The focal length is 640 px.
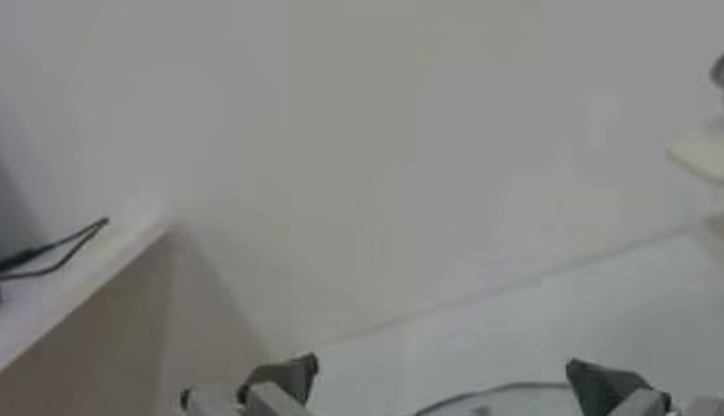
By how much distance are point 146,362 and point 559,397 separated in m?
0.52

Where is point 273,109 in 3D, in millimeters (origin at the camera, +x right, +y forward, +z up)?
(-91, 683, 103)

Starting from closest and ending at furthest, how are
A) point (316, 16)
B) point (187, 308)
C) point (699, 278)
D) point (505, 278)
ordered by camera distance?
point (699, 278) → point (316, 16) → point (505, 278) → point (187, 308)

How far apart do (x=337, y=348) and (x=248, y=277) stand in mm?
132

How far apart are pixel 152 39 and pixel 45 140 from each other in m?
0.17

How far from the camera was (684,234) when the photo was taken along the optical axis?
2.128 ft

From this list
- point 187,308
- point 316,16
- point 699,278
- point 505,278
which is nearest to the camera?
point 699,278

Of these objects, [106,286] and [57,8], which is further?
[106,286]

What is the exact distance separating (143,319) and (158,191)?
16.2 cm

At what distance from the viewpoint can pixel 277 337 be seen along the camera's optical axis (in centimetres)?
76.4

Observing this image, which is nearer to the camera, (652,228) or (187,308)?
(652,228)

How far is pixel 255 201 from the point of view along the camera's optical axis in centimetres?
71.6

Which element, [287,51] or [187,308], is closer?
[287,51]

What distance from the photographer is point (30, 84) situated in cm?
71.1

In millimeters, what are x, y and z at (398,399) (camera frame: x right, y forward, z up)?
(34, 582, -175)

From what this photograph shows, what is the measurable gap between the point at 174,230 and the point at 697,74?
1.906 feet

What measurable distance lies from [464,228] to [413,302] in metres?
0.10

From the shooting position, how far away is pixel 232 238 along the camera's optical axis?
734mm

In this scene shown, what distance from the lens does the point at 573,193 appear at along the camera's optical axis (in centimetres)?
66.3

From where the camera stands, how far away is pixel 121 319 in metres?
0.78

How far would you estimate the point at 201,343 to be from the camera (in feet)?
2.56

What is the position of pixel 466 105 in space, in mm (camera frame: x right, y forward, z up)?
(108, 653, 105)

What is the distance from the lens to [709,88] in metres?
0.61
